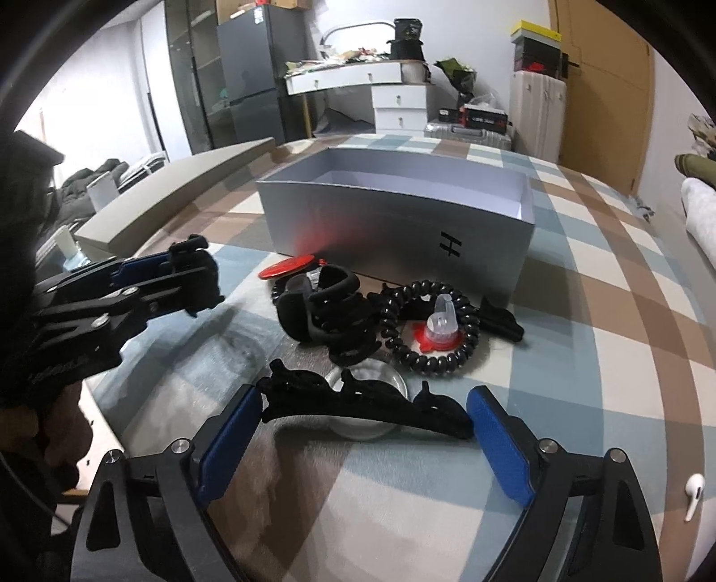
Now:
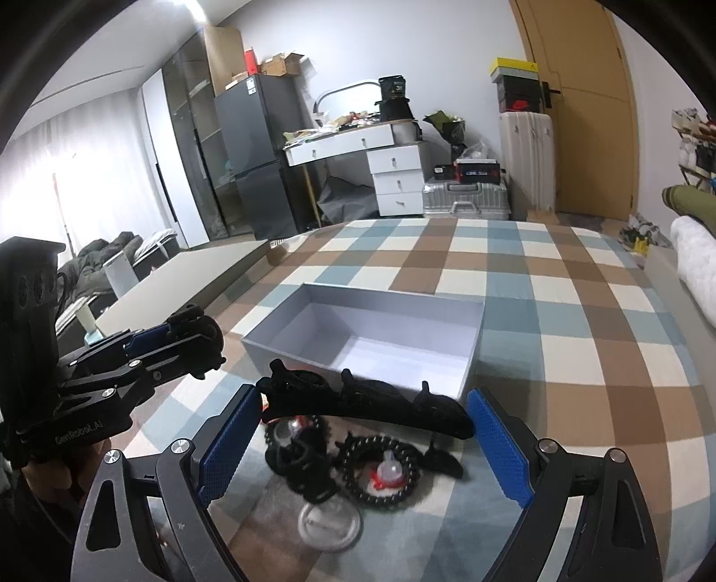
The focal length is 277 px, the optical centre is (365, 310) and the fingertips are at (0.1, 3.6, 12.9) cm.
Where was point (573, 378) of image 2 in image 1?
[601, 276]
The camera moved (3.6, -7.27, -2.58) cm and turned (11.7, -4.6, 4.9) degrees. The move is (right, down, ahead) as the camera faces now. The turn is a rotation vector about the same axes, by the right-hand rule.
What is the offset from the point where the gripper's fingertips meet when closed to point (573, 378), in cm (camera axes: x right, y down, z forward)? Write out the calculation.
Same point in image 1: (601, 276)
Lens distortion: too large to triangulate
Estimated depth ≈ 18.8 cm
Right of the camera ≈ 18.4 cm
Down from the camera ≈ 5.9 cm
Offset = (right, down, depth) - fingertips = (18.4, 5.9, 18.8) - (0.1, 3.6, 12.9) = (18.3, 2.3, 5.9) cm
Would the fingertips close on that exact spot? no
